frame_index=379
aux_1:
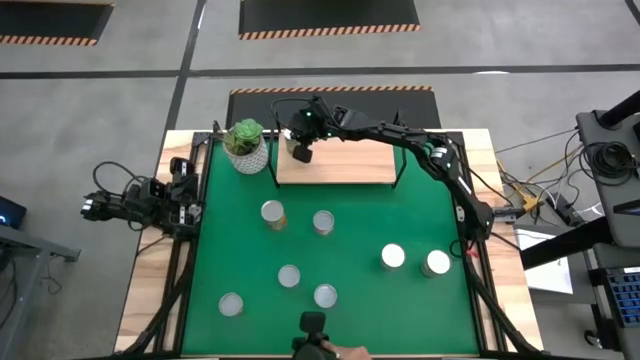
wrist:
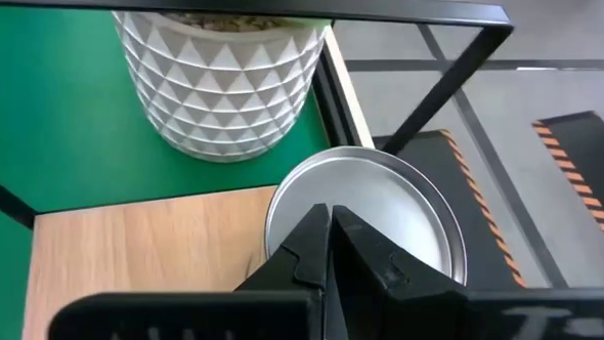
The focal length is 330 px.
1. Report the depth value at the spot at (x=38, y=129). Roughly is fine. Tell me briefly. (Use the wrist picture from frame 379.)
Approximately 21 cm.
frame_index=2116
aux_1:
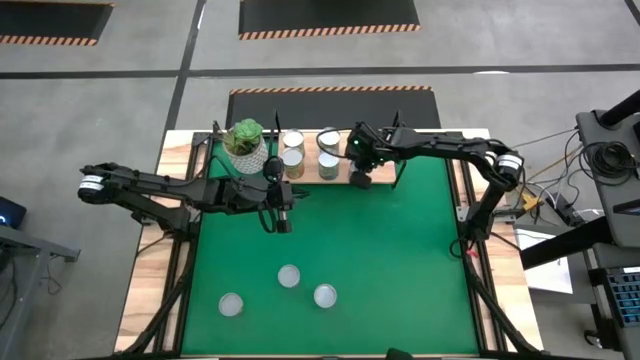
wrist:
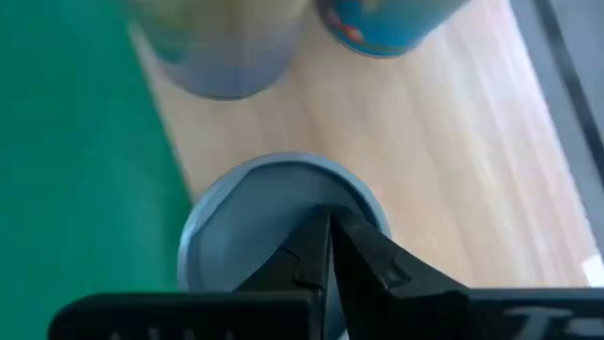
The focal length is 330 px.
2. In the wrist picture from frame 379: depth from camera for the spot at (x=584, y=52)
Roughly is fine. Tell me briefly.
Somewhere near 178 cm.
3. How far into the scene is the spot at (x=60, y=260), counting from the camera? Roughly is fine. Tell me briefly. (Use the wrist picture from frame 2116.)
Roughly 18 cm from the viewpoint.
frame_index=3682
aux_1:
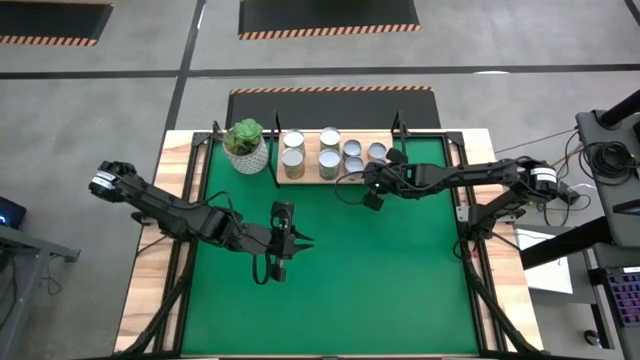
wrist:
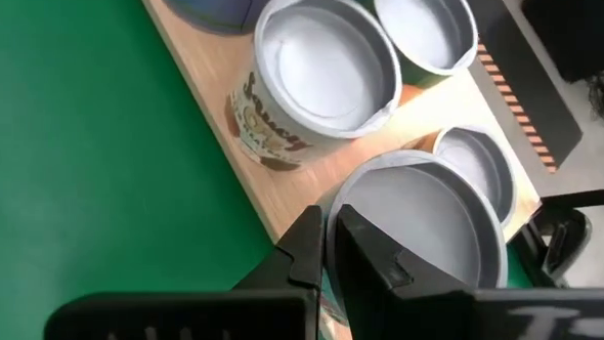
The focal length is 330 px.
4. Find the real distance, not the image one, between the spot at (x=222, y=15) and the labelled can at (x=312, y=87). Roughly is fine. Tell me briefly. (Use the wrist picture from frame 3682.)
Estimated: 7 cm.
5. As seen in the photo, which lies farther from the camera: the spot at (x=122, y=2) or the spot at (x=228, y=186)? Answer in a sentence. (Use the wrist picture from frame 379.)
I think the spot at (x=228, y=186).
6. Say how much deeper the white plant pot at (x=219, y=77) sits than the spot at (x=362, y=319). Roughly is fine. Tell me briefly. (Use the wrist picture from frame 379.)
Close to 10 cm.
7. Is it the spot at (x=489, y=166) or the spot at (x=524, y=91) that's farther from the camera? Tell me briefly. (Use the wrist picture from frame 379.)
The spot at (x=524, y=91), by depth.
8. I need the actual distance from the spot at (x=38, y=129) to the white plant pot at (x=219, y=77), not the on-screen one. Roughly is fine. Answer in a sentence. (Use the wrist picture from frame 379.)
My estimate is 14 cm.
